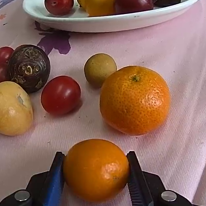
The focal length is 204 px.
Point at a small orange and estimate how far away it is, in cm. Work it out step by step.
Pixel: (95, 170)
Opposite edges: (65, 178), (128, 161)
Size in pixels = sqrt((128 - 65)^2 + (178 - 161)^2) = 65 px
Physical size ≈ 3.4 cm
Depth = focal length * physical size / size in pixels = 204 * 3.4 / 65 = 10.7 cm
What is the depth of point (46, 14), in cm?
25.4
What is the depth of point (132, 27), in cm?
19.2
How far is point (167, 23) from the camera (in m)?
0.212
